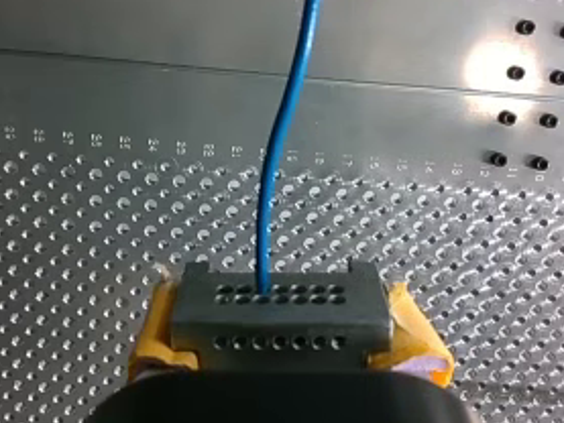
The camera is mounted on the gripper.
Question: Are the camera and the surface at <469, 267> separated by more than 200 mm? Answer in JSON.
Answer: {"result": true}

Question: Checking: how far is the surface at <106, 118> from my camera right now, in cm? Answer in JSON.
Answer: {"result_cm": 42.9}

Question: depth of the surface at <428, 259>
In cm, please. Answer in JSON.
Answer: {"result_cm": 46.7}

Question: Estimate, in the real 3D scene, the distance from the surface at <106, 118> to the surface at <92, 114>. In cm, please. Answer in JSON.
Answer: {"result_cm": 1.0}

